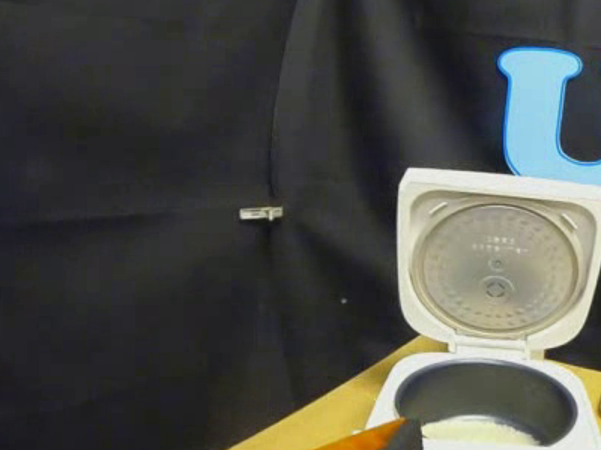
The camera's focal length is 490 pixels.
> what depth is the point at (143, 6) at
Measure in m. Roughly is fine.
0.81 m
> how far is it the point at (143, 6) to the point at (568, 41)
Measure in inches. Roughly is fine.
32 in
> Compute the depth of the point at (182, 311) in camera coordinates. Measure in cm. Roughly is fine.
102 cm
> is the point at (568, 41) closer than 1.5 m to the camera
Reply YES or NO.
YES
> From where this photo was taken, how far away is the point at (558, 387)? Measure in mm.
463 mm
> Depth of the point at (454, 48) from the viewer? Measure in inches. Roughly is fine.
33 in
